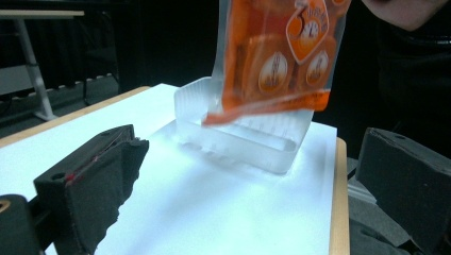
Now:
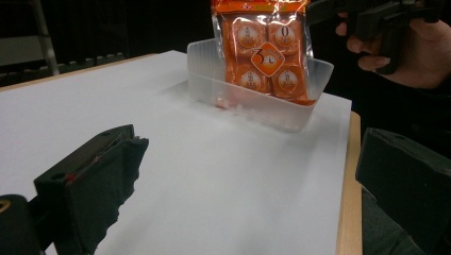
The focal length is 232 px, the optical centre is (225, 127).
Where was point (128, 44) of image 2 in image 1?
[117, 68]
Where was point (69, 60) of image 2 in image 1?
[58, 84]
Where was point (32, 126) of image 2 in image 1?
[24, 190]
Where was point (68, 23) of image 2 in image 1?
[56, 49]
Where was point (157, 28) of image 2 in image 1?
[146, 52]
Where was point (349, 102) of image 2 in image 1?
[334, 130]
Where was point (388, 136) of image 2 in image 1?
on the gripper
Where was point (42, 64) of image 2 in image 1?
[30, 91]
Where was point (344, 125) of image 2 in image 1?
[330, 156]
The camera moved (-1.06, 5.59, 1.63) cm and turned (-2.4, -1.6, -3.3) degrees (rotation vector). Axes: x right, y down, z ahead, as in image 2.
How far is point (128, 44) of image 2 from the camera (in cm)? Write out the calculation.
Same point in image 1: (117, 68)
Lens distortion: small
With the camera's turn undone = (117, 68) rotated by (2.4, 1.6, 3.3) degrees = (127, 52)
Parallax in y = 52 - 44 = 8 px, too small to triangulate
Estimated depth ~ 154.1 cm
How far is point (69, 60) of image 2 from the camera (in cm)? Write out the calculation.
Same point in image 1: (58, 84)
Lens distortion: small
With the camera's turn undone = (58, 84) rotated by (2.4, 1.6, 3.3) degrees = (69, 65)
Parallax in y = 65 - 60 = 5 px, too small to triangulate
Estimated depth ~ 213.9 cm
